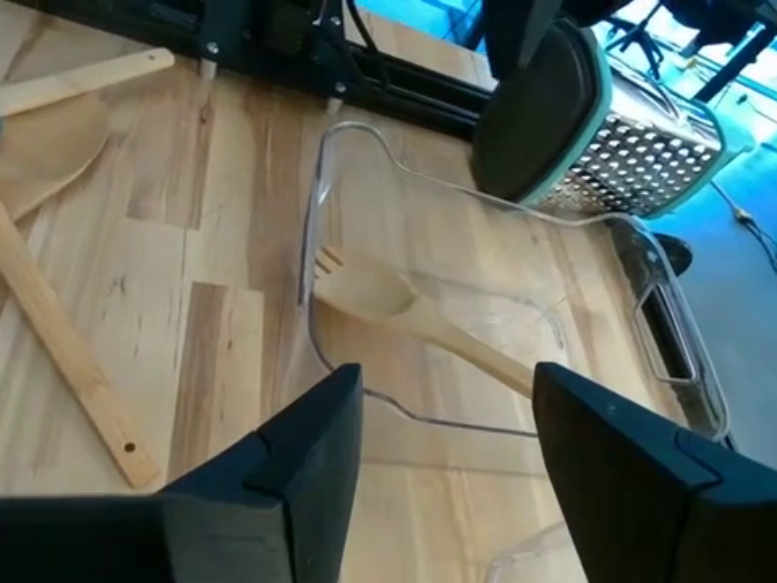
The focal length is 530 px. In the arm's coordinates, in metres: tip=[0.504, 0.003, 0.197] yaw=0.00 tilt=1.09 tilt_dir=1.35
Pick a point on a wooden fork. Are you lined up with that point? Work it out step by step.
Wooden fork: at (405, 305)
Going straight down, the gripper lands at: (268, 573)
Error right in the image ~ 0.056 m
Error up in the image ~ 0.153 m
Image right, in the arm's axes = (cos(yaw), sin(yaw)) = (cos(0.00), sin(0.00)) = (1.000, 0.000)
Image up, in the arm's axes = (-sin(yaw), cos(yaw)) = (0.000, 1.000)
Move = error right * image right + error up * image up = 0.056 * (1.000, 0.000) + 0.153 * (0.000, 1.000) = (0.056, 0.153) m
New position = tip + move = (0.504, 0.003) + (0.056, 0.153) = (0.560, 0.156) m
Distance to move = sqrt(0.056**2 + 0.153**2) = 0.163 m
Lined up (within 0.02 m)? 0.163 >= 0.02, so no
